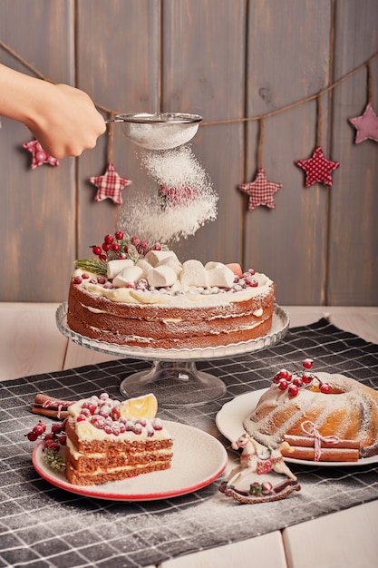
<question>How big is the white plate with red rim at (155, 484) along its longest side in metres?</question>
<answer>roughly 0.20 metres</answer>
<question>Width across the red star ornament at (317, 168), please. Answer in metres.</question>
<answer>roughly 0.06 metres</answer>
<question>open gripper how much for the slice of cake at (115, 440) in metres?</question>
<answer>roughly 0.09 metres</answer>
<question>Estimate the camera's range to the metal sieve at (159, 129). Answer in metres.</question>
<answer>roughly 1.78 metres</answer>
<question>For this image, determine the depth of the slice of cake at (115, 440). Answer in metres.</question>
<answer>roughly 1.46 metres</answer>
